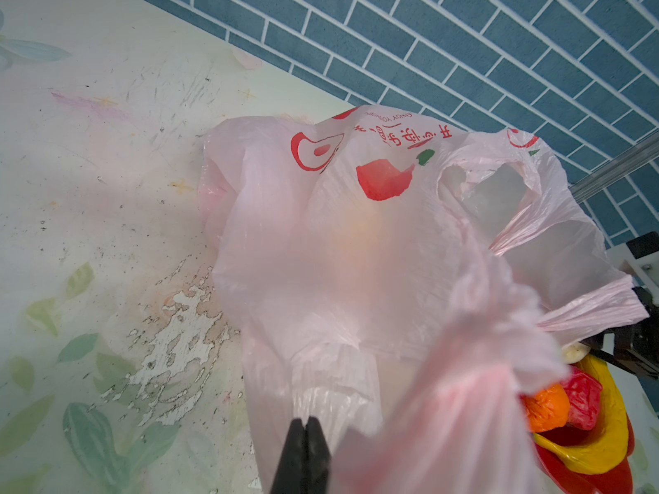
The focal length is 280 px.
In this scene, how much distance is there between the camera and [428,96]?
0.631 meters

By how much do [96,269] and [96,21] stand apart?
373 mm

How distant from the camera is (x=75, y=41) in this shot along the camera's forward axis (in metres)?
0.342

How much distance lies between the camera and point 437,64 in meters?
0.583

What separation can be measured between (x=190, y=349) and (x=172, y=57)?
414 millimetres

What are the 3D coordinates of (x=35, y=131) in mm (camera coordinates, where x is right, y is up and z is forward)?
(-295, 109, 258)

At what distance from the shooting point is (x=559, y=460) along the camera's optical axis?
31.5cm

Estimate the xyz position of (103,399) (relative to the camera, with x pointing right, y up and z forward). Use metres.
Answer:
(-0.166, -0.105, 0.182)

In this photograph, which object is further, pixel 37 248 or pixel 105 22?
pixel 105 22

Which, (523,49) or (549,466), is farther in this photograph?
(523,49)

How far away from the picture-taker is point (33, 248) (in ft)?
0.682

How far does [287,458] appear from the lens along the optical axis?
0.229 feet

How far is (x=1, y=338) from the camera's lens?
172mm

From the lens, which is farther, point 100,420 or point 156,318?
point 156,318

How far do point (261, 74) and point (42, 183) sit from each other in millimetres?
378

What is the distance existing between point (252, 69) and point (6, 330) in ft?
1.575

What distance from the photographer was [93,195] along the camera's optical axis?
25.4cm
